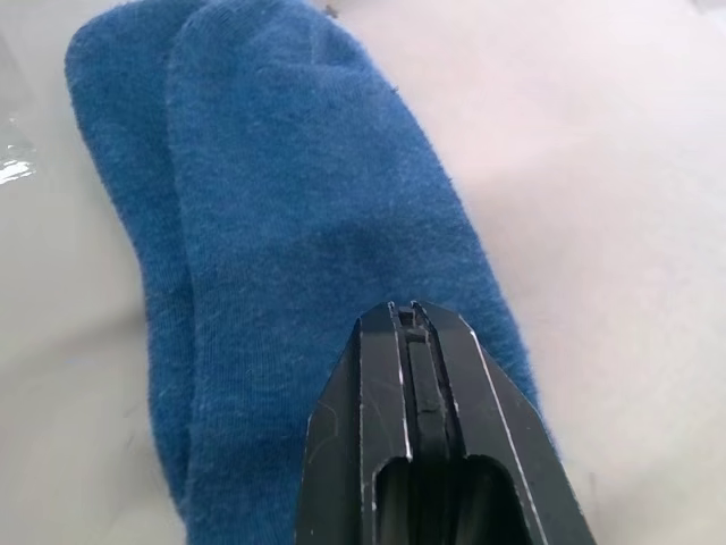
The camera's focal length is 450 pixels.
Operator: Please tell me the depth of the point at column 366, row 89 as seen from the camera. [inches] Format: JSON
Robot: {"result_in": 5}
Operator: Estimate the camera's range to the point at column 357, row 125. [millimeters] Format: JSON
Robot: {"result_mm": 124}
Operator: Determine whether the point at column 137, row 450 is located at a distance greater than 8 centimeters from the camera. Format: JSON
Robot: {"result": true}
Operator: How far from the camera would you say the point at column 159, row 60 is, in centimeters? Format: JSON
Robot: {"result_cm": 13}
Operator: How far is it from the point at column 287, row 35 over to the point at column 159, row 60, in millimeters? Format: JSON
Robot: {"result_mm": 37}
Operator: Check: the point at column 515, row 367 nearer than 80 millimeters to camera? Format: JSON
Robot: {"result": false}
